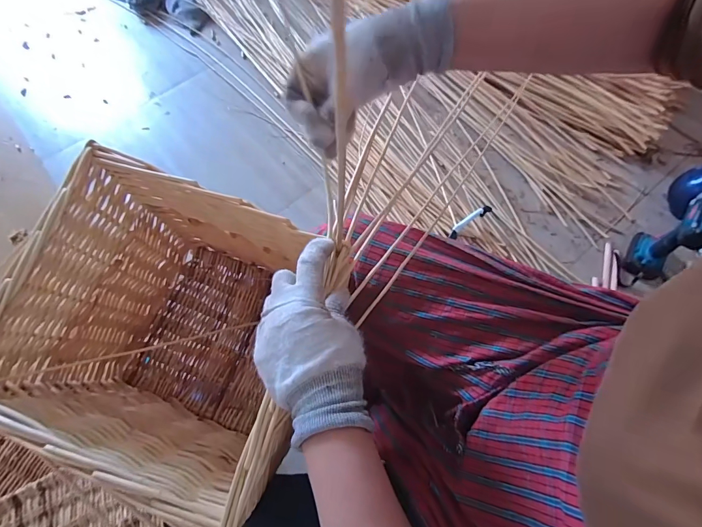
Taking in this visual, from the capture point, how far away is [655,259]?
2.841 feet

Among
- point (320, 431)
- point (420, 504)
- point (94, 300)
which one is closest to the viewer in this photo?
point (320, 431)

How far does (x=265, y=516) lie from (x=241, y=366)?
246mm

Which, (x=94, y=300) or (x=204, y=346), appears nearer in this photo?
(x=94, y=300)

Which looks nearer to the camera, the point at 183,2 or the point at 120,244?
the point at 120,244

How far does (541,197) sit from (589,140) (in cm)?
22.2

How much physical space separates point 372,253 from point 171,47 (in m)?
1.18

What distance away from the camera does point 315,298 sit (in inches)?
11.64

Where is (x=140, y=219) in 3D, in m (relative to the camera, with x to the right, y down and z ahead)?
(-0.287, -0.058, 0.493)

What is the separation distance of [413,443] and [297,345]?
29.4cm

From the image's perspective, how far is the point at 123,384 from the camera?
21.66 inches

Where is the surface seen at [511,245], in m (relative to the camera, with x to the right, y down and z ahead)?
(0.397, -0.041, 0.943)

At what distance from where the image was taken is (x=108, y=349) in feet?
1.67

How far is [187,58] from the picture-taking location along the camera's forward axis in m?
1.20

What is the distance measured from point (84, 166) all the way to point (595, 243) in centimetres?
106.1

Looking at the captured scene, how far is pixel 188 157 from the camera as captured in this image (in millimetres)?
1046

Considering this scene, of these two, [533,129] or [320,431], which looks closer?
[320,431]

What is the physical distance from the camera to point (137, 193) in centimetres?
46.5

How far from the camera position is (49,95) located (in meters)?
1.12

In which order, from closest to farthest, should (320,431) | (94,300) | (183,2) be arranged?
(320,431)
(94,300)
(183,2)

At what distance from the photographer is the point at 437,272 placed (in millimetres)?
476

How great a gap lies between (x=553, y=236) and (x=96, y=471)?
102.0cm

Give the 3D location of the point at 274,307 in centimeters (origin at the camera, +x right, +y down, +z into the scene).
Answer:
(-6.4, 3.8, 30.5)
